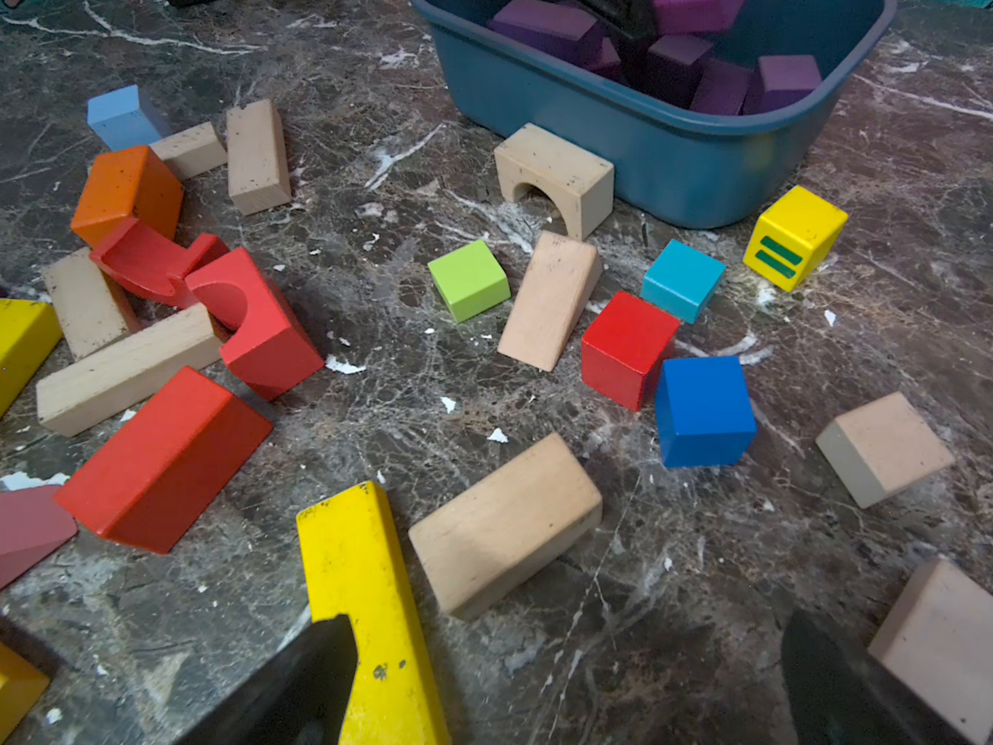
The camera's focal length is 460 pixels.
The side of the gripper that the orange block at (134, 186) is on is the left.
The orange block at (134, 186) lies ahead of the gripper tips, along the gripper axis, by 200 millimetres.
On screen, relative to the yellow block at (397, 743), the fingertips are higher.
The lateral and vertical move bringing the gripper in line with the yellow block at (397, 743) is 49 millimetres to the left and 61 millimetres down.
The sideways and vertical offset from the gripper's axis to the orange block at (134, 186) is 232 millimetres to the left and 66 millimetres up.
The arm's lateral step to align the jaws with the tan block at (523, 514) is 13 millimetres to the left.
